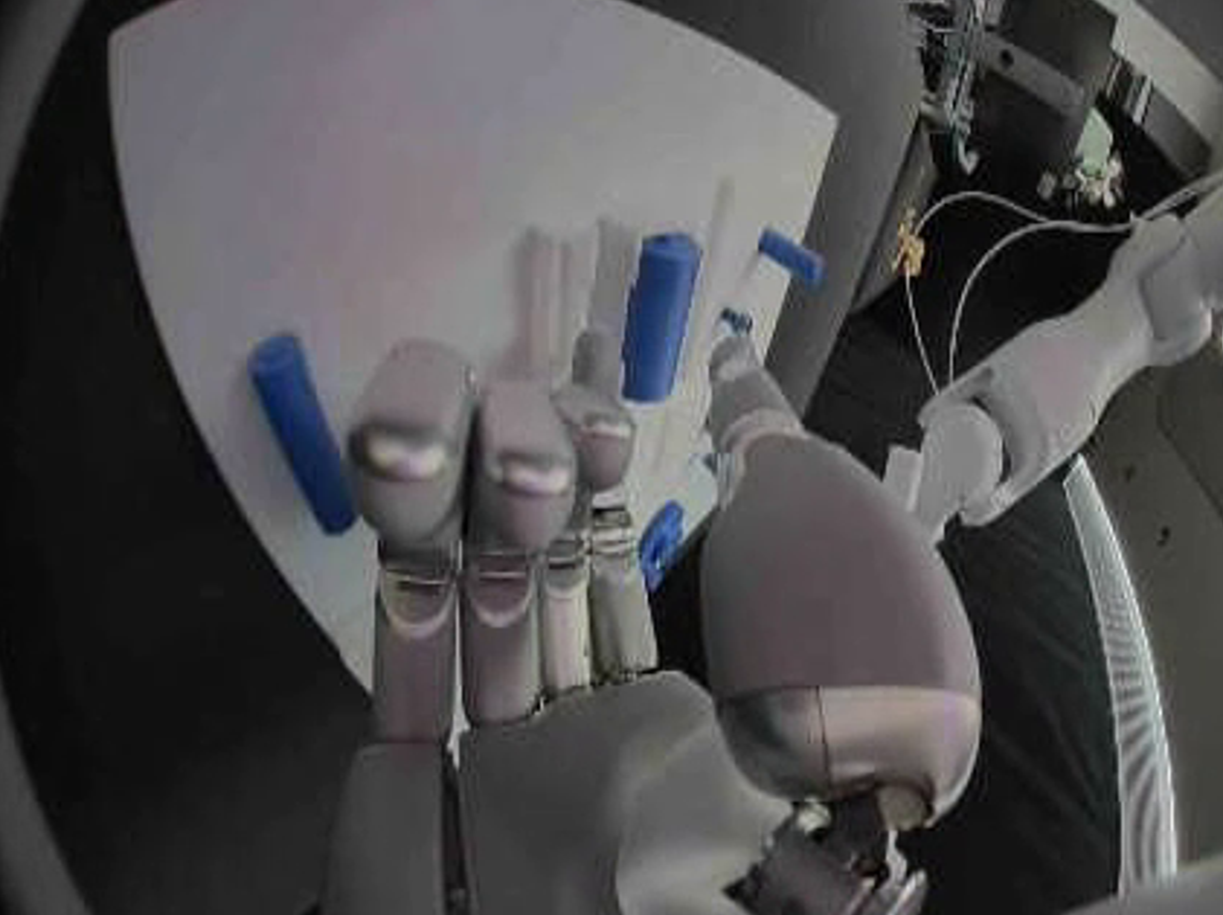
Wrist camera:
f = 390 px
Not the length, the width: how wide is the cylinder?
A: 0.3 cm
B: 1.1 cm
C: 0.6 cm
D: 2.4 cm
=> D: 2.4 cm
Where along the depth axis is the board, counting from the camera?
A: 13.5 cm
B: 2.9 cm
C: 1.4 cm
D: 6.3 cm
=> D: 6.3 cm
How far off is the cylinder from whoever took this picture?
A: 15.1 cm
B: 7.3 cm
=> A: 15.1 cm
